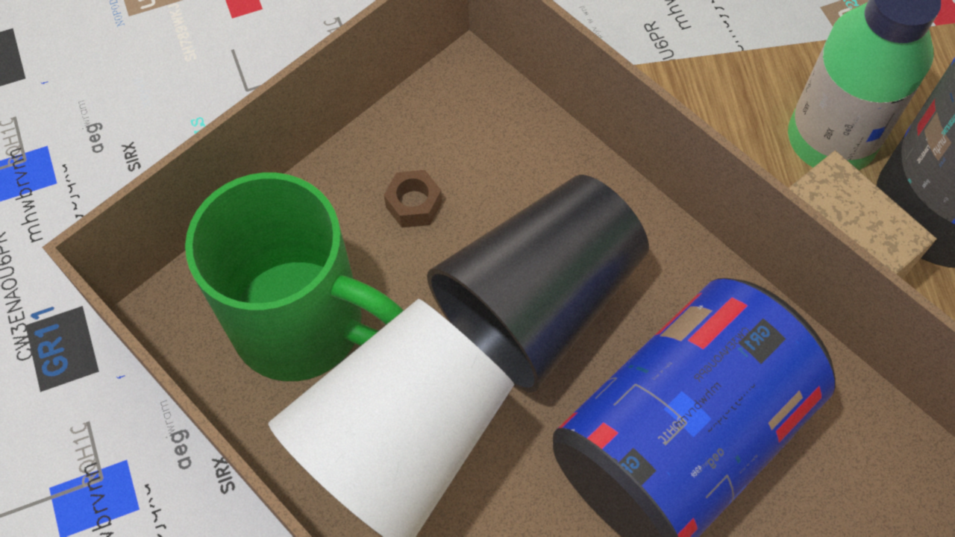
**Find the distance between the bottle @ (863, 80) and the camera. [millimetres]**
506

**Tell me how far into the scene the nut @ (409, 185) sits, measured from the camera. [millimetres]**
563

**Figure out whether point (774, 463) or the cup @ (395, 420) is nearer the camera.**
cup @ (395, 420)

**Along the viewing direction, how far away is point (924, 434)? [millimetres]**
511

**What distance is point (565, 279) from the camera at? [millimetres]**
476

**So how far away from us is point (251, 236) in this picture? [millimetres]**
512

